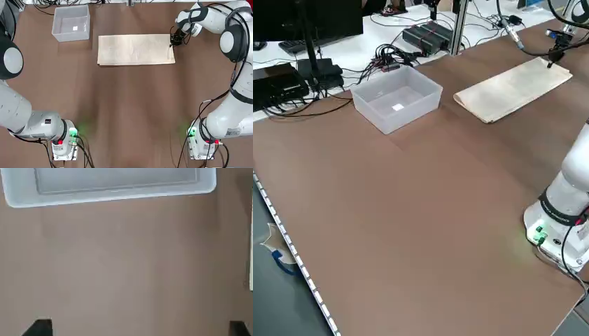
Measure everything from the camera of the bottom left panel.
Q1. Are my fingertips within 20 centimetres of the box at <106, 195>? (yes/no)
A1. no

